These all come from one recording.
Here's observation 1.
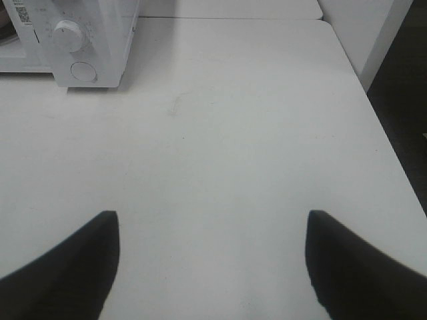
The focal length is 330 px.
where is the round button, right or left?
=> Left.
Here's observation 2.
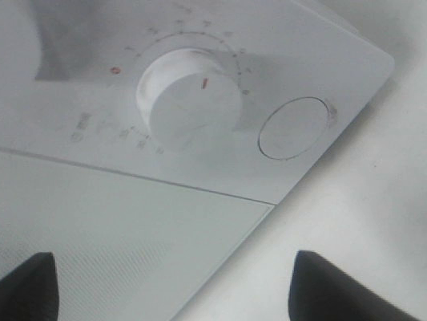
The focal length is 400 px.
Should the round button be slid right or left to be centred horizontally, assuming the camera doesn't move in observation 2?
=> Left.
